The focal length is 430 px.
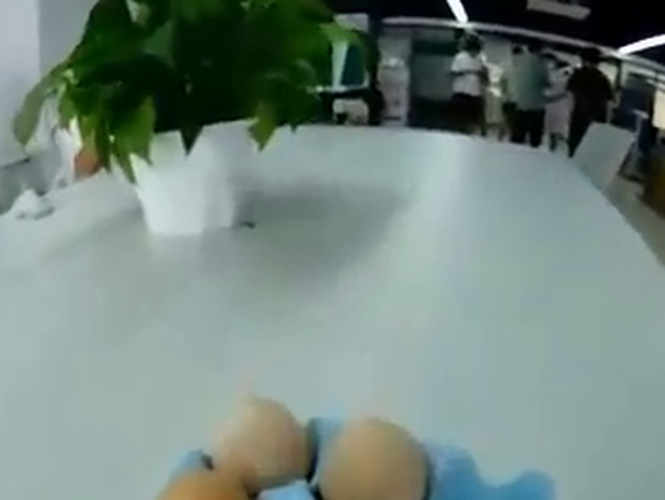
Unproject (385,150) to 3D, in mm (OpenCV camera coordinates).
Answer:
(134, -256, 1061)

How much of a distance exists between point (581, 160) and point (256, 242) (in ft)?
3.549

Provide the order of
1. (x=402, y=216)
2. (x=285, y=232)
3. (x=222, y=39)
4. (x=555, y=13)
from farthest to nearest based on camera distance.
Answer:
(x=555, y=13) → (x=402, y=216) → (x=285, y=232) → (x=222, y=39)

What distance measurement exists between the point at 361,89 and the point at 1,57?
280.4 centimetres

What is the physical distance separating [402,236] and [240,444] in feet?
1.204

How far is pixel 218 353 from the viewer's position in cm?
27.5

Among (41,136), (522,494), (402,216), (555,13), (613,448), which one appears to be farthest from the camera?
(555,13)

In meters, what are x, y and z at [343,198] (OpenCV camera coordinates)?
(0.016, -0.075, 0.621)

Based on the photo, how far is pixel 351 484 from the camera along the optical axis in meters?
0.127

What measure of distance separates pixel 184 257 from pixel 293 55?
243mm

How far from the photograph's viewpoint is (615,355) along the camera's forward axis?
0.896 feet

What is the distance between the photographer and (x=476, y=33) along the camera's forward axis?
17.933ft

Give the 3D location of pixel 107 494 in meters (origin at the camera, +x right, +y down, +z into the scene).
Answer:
(-0.112, 0.115, 0.162)

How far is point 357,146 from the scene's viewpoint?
1.113m

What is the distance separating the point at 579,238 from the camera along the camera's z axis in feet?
1.698

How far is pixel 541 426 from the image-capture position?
0.210m

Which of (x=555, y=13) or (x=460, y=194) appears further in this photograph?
(x=555, y=13)

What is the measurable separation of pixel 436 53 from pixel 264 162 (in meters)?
5.916

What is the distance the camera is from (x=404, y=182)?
731 mm

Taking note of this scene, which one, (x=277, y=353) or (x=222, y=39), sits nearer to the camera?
(x=277, y=353)

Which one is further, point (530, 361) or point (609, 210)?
point (609, 210)

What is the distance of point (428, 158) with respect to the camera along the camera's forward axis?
3.187 ft

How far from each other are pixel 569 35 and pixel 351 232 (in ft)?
21.689
